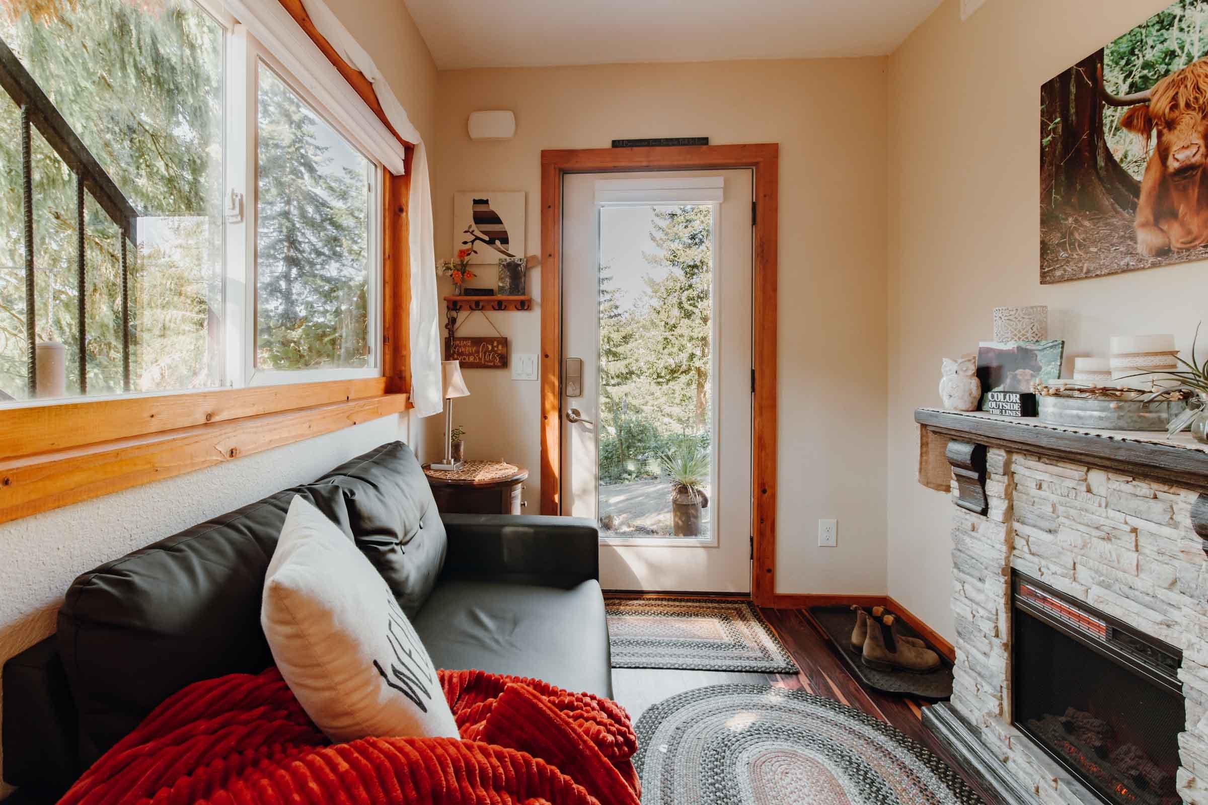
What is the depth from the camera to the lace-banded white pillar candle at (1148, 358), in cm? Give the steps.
Opposite edges: (1110, 361), (1177, 361)
Real span parallel to the image plane ≈ 15.7 cm
Span in the image = 1177 − 1110 = 67 px
Focal length ≈ 530 px
Distance = focal length × real span / span in the image = 530 × 15.7 / 67 = 124.2 cm
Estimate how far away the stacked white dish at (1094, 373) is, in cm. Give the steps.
Opposite edges: (1073, 372), (1111, 372)
Real span parallel to the image plane ≈ 9.5 cm
Span in the image = 1111 − 1073 = 38 px
Distance = focal length × real span / span in the image = 530 × 9.5 / 38 = 132.5 cm
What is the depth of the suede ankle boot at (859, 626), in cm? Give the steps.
Opposite edges: (860, 606), (858, 652)
Real span parallel to the image plane ≈ 18.3 cm
Span in the image = √((860 − 858)² + (652 − 606)²) = 46 px
Distance = focal length × real span / span in the image = 530 × 18.3 / 46 = 210.8 cm
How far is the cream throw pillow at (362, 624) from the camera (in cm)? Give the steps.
Opposite edges: (298, 495), (444, 737)
Real span parallel to the image plane ≈ 37.9 cm
Span in the image = √((444 − 298)² + (737 − 495)²) = 283 px
Distance = focal length × real span / span in the image = 530 × 37.9 / 283 = 71.0 cm
